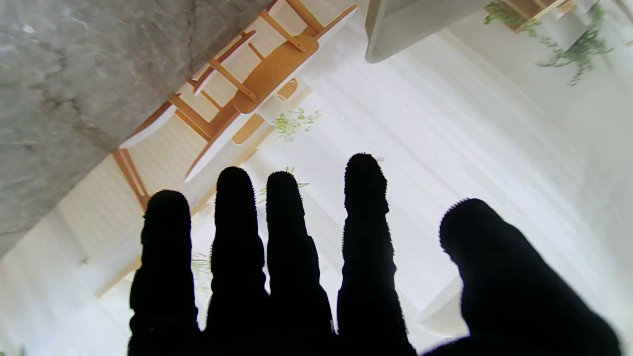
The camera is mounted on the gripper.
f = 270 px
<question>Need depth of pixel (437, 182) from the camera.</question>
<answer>40.9 cm or so.</answer>
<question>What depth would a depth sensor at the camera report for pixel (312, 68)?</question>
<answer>I'd estimate 45.6 cm.</answer>
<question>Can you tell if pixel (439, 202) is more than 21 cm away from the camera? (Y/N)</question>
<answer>Y.</answer>
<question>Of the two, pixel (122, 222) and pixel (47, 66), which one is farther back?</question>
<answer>Probably pixel (122, 222).</answer>
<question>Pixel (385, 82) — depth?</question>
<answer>43.7 cm.</answer>
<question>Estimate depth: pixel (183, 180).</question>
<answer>Around 47.3 cm.</answer>
